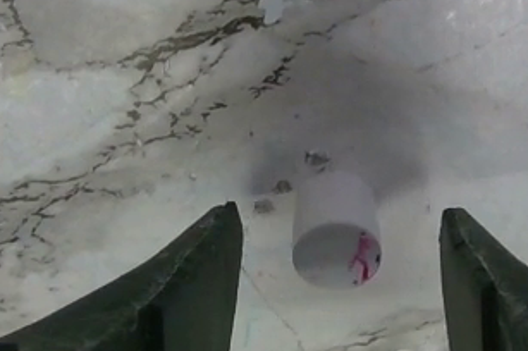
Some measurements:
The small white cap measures 1.8 cm across.
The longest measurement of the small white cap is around 2.7 cm.
